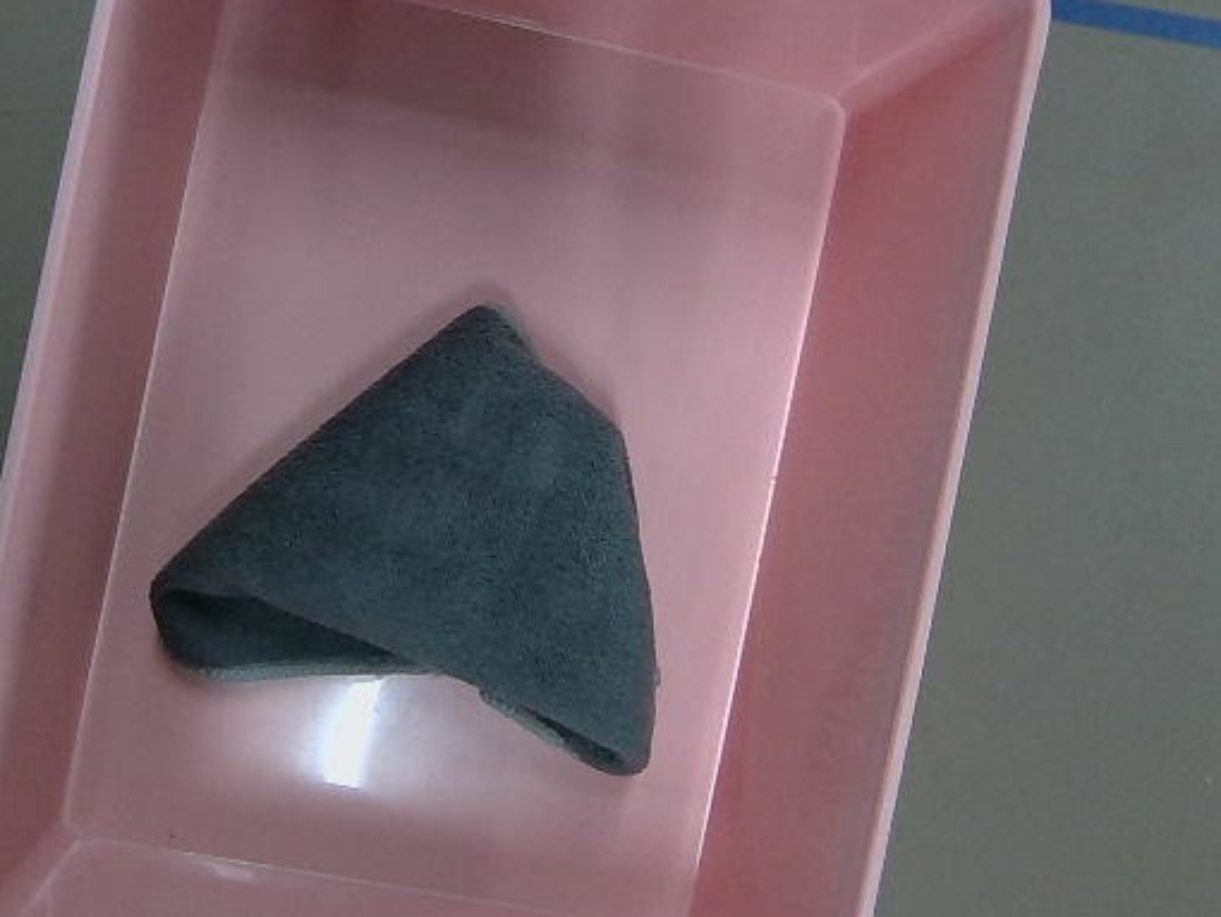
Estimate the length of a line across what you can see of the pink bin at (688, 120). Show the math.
True size ≈ 24.5 cm
Opposite edges: (23, 385), (939, 566)
Size in the image = sqrt((939 - 23)^2 + (566 - 385)^2) = 934 px
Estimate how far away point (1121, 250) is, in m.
0.411
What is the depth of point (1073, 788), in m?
0.413
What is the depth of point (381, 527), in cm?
35.7
